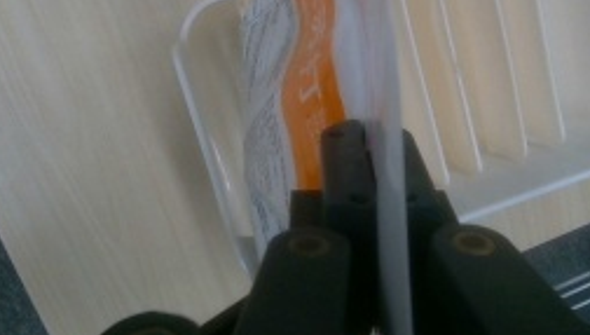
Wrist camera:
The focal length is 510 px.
Operator: What's the z-distance of the surface at column 204, row 305 from the camera?
Robot: 353 millimetres
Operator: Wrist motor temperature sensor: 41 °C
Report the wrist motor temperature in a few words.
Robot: 41 °C
Operator: the depth at the surface at column 328, row 261?
Robot: 71 millimetres
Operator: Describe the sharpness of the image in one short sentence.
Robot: The image is somewhat blurry, with little fine detail.
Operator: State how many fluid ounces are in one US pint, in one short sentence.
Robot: There are 16 US fluid ounces in one US pint.
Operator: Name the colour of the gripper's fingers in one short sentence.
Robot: The gripper's fingers are black.
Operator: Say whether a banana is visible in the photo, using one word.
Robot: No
